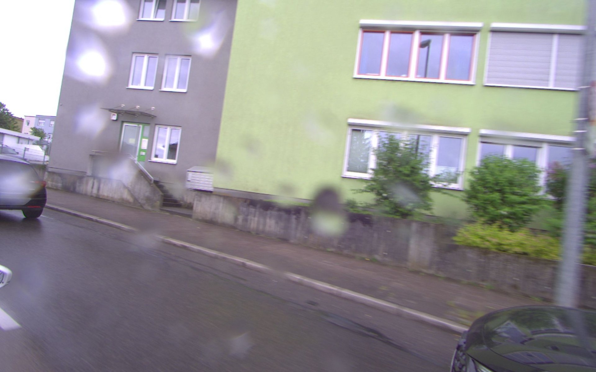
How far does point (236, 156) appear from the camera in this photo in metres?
10.6

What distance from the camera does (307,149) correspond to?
403 inches

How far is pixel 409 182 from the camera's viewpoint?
7.61 meters

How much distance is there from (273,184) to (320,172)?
5.42 ft

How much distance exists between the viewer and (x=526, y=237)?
20.5 ft

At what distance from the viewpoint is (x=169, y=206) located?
12827mm

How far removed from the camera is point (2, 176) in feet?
20.9

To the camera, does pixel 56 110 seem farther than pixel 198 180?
Yes

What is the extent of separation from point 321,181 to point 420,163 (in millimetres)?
3364

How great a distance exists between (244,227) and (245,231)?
14 centimetres

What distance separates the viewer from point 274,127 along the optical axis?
34.4 feet

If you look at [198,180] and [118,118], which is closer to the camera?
[198,180]

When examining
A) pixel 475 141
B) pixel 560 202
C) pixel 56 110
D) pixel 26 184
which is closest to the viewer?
pixel 26 184

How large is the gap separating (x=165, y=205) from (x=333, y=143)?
24.2ft

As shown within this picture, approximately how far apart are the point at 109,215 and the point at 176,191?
4700mm

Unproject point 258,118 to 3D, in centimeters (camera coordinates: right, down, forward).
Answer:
(-142, -252, 1061)

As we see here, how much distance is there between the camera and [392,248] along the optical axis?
7.38 metres

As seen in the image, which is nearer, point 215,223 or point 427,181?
point 427,181

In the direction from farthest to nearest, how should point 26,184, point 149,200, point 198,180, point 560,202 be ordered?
point 198,180 → point 149,200 → point 560,202 → point 26,184

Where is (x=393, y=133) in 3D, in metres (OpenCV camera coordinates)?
(2.49, -1.55, 8.14)

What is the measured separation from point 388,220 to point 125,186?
1066cm

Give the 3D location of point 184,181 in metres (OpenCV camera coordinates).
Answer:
(-5.20, -0.58, 13.83)

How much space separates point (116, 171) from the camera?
42.1 feet
